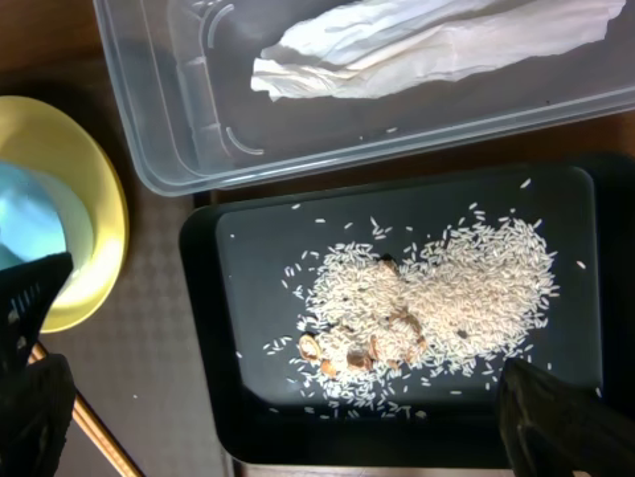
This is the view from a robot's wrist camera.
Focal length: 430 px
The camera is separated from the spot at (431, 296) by 29.8 centimetres.
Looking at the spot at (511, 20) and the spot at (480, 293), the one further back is the spot at (480, 293).
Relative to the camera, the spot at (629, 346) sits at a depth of 27.6 centimetres.
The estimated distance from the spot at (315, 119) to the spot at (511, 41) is 12.0 centimetres.
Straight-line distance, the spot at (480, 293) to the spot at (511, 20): 16.4 centimetres.
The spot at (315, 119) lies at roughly 28.7 centimetres from the camera.
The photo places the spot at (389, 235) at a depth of 29.6 centimetres.
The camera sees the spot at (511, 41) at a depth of 24.8 centimetres.
